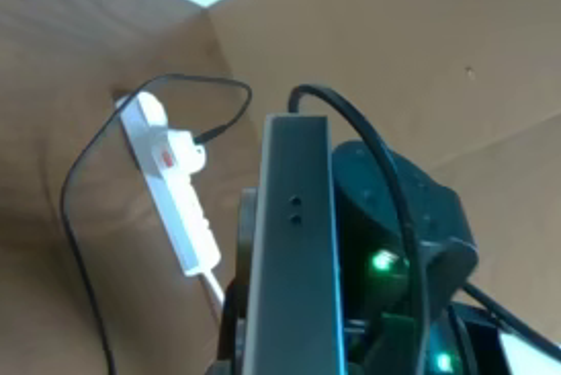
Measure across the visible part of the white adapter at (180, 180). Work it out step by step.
Actual span: about 20.5 cm
Edge pixels: (144, 93), (216, 265)
Span in pixels = sqrt((216 - 144)^2 + (265 - 93)^2) = 186 px
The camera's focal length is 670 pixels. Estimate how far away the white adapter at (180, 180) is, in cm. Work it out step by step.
Distance = focal length * actual span / span in pixels = 670 * 20.5 / 186 = 73.8 cm
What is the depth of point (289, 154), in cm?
10.9
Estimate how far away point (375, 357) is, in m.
0.244
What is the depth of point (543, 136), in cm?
98.8
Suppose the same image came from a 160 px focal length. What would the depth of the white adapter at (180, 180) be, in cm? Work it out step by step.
Distance = focal length * actual span / span in pixels = 160 * 20.5 / 186 = 17.6 cm
